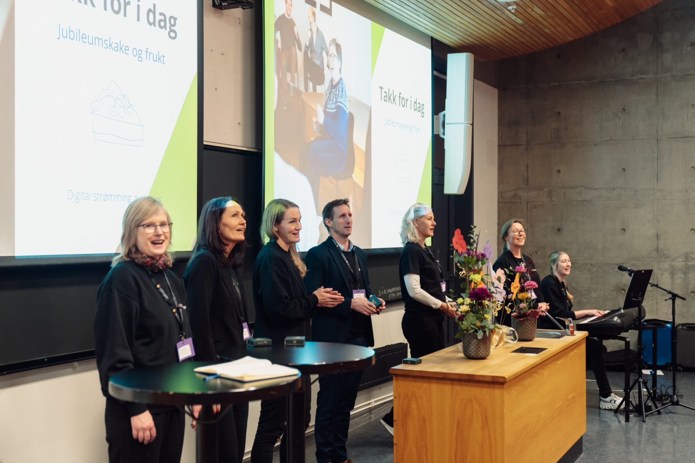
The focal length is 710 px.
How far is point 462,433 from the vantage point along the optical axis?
3162mm

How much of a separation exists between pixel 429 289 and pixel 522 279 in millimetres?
838

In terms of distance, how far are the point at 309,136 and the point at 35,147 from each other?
86.4 inches

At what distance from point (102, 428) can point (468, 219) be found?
5.42m

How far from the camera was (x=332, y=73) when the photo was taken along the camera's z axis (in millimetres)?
5207

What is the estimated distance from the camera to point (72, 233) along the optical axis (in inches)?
126

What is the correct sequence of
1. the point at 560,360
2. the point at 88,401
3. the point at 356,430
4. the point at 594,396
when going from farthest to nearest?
the point at 594,396
the point at 356,430
the point at 560,360
the point at 88,401

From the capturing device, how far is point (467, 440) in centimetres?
315

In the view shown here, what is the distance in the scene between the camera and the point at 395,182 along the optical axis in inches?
242

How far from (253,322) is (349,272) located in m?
0.78

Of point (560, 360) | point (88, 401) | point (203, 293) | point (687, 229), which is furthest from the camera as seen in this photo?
point (687, 229)

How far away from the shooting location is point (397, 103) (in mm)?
6203

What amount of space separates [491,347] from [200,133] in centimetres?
199

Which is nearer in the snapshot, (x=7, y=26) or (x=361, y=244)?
(x=7, y=26)

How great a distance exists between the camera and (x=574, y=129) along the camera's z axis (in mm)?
8508

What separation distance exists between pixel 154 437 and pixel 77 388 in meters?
1.21

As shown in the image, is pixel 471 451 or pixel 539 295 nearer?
pixel 471 451

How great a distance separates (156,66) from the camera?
368 centimetres

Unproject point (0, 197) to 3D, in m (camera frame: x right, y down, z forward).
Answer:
(-1.42, -0.14, 2.89)

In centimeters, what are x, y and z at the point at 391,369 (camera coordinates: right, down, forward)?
(20, 64, 330)

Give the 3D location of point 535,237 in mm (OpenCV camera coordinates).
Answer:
(2302, 75, 8688)

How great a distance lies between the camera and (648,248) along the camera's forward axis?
321 inches

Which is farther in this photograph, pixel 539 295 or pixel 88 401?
pixel 539 295
